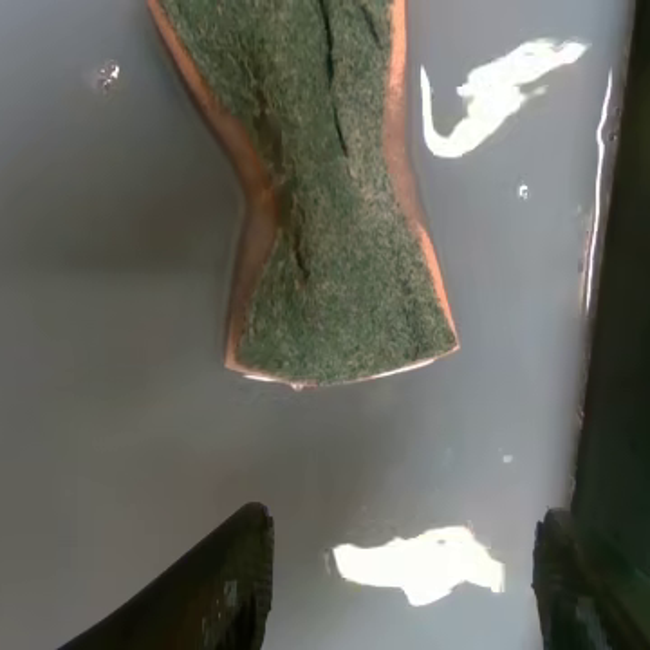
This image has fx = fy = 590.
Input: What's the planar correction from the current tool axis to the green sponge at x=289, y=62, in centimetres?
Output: 2.1 cm left, 6.9 cm up
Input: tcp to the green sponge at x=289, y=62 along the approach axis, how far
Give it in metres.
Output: ~0.048 m
